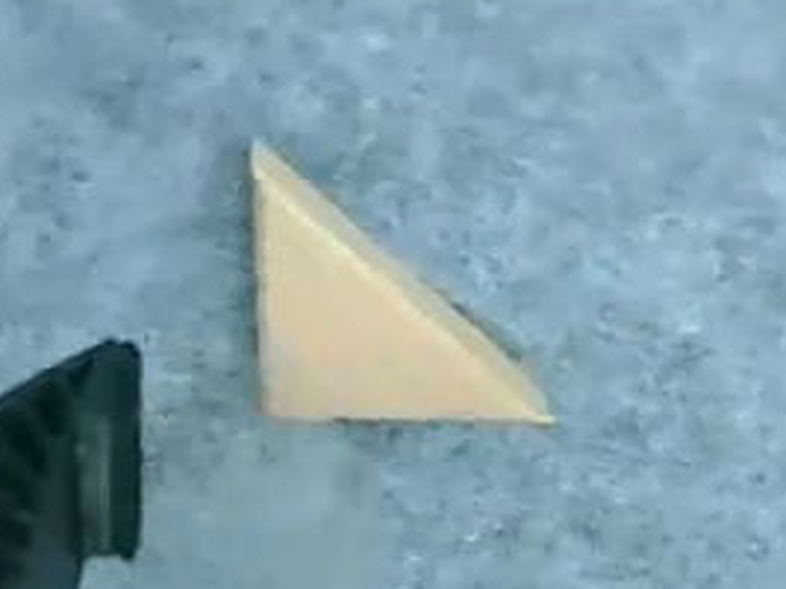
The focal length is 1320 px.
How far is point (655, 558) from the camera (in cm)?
17.8
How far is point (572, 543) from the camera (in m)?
0.178
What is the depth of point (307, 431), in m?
0.173
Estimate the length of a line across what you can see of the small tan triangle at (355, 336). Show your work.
Real size ≈ 2.5 cm
Edges: (286, 419), (410, 273)
Size in the image = √((410 - 286)² + (419 - 273)²) = 192 px
